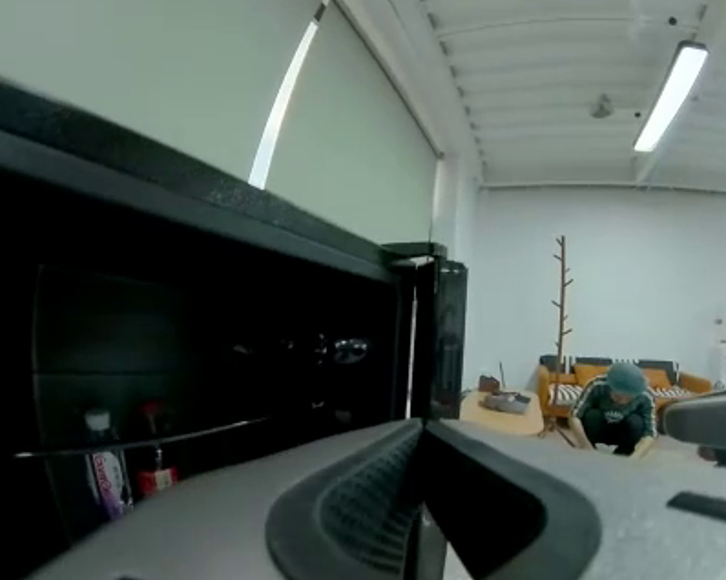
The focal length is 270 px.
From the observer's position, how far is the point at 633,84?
1.173 m

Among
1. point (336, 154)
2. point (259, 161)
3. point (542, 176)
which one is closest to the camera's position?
point (259, 161)

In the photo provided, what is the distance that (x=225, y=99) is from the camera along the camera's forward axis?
2.599 ft

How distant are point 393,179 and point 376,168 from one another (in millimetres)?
217

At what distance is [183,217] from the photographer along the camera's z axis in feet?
0.392

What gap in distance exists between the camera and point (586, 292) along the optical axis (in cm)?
246.1

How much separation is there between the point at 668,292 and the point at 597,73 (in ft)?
8.239

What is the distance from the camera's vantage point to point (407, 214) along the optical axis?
6.517ft

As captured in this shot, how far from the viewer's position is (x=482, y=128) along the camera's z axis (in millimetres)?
2390

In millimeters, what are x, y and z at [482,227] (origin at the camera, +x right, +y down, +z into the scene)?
(1516, -822, 3225)

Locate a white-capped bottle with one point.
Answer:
(106, 476)

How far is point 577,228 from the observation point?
2.576 meters

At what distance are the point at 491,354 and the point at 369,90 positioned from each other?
2940 mm

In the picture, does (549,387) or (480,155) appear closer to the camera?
(549,387)

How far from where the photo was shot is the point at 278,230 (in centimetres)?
16.3

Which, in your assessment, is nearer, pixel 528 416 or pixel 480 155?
pixel 528 416

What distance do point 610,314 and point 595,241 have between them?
892 millimetres

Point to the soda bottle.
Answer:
(154, 469)

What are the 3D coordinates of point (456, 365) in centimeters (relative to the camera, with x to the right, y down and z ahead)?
(10.2, 8.6, 28.5)
